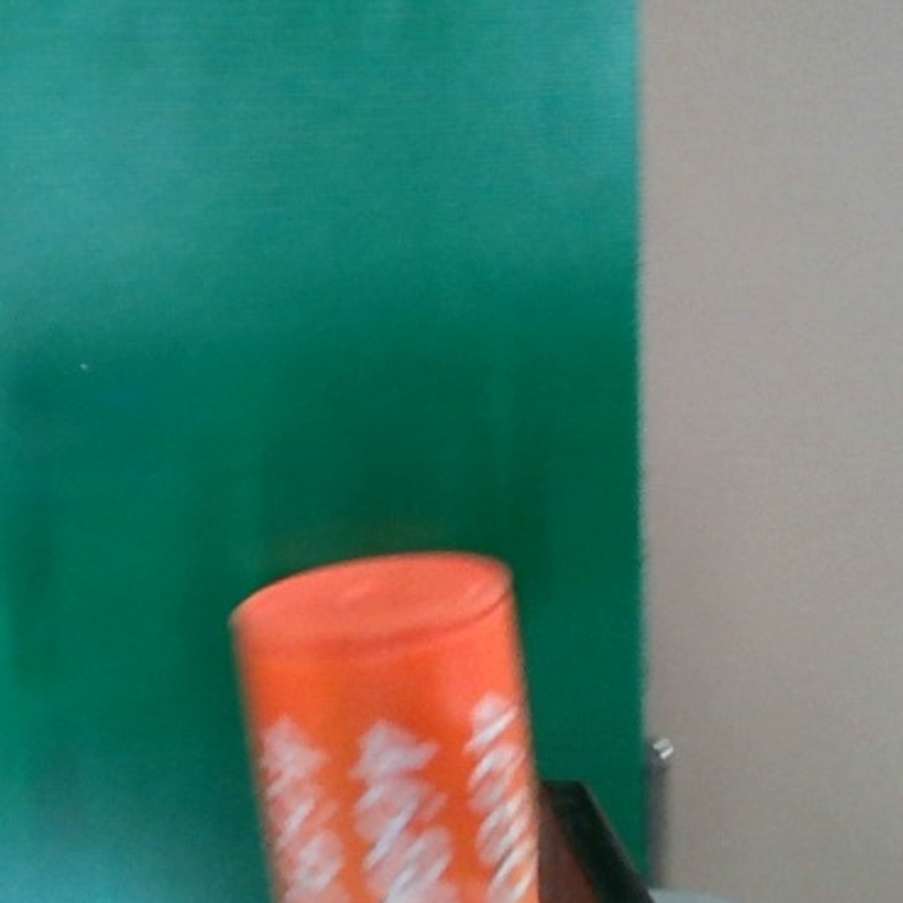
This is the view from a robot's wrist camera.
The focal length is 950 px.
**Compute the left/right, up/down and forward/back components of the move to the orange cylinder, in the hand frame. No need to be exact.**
Right by 2 centimeters, up by 1 centimeter, back by 1 centimeter.

